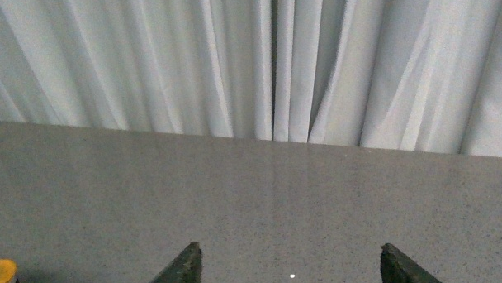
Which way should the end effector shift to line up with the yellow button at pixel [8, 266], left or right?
left

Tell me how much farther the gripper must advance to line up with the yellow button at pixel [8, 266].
15.7 cm

